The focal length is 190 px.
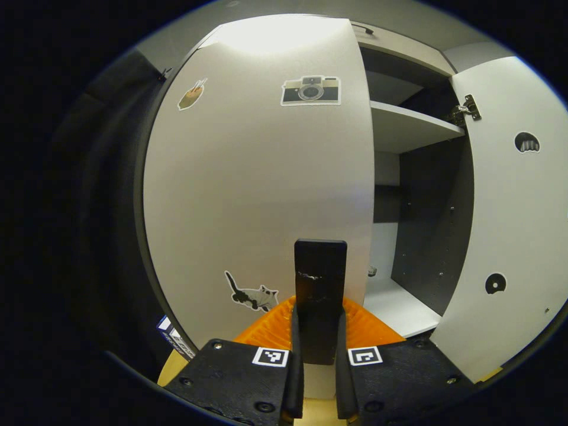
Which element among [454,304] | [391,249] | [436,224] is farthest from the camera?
[391,249]

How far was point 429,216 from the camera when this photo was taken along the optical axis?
319 mm

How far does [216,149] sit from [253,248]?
117 mm

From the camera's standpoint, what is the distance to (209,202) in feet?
0.59

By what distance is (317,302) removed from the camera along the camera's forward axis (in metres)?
0.11

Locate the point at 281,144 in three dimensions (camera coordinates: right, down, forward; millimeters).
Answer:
(-5, -74, 169)

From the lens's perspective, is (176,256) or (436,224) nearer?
(176,256)

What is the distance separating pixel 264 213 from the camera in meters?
0.17

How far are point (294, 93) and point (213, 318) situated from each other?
1.018 feet

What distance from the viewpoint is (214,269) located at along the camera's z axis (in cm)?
18.7

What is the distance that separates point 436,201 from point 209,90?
1.453 ft

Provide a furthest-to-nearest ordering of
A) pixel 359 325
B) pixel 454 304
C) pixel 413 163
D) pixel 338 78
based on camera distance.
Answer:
pixel 413 163 → pixel 454 304 → pixel 338 78 → pixel 359 325

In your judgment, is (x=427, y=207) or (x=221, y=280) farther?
(x=427, y=207)

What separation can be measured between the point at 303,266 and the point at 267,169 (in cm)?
10.6

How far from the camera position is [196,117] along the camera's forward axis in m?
0.17

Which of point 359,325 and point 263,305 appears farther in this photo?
point 263,305

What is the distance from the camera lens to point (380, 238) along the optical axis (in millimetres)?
451

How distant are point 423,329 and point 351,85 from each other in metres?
0.47

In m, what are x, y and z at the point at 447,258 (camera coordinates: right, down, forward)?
(0.311, 0.103, 0.255)

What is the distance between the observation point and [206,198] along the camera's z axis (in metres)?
0.18

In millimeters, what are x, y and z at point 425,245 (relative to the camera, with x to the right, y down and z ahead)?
(312, 83, 331)

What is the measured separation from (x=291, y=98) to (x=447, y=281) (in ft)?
1.42

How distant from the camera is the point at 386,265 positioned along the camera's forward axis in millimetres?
461
